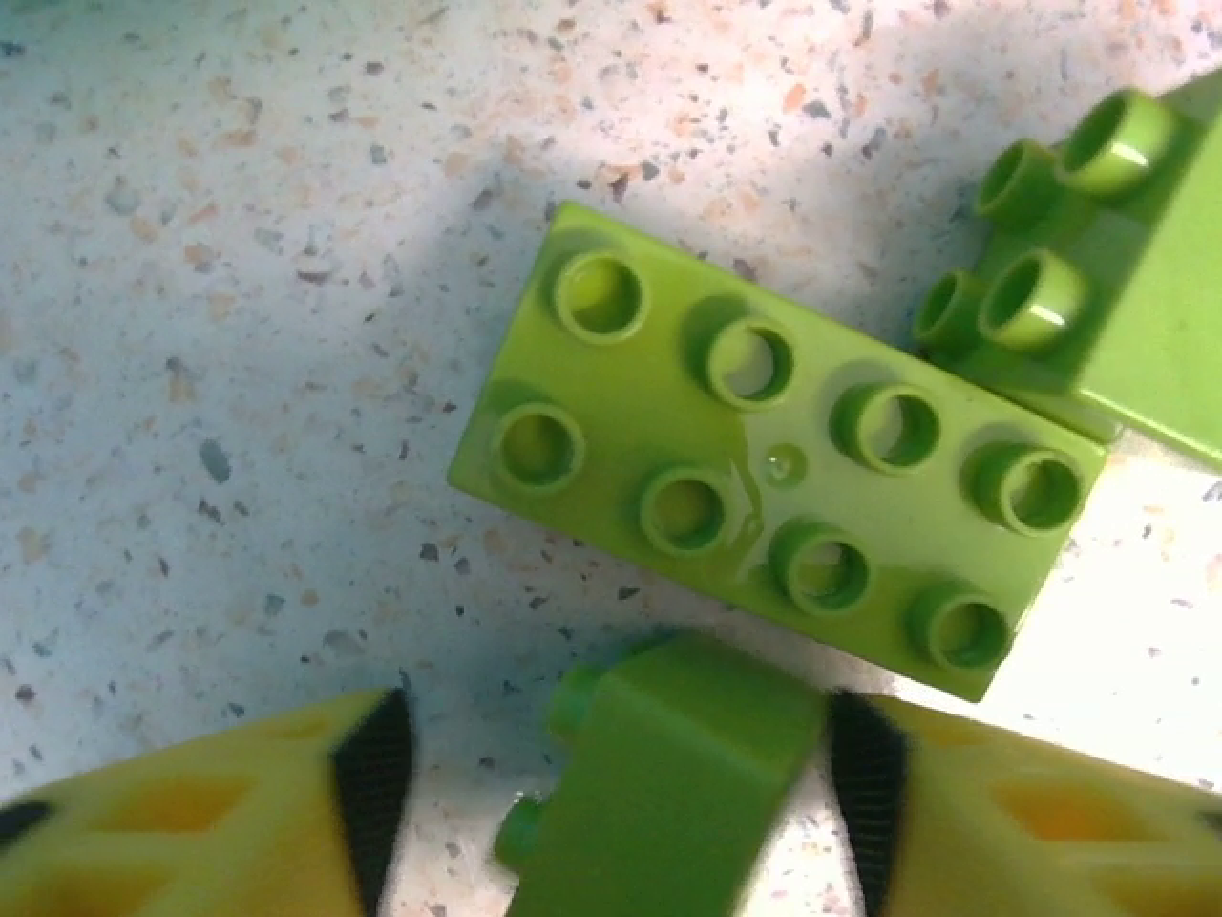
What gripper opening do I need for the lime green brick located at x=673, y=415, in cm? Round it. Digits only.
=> 3
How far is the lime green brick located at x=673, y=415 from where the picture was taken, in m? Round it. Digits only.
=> 0.07
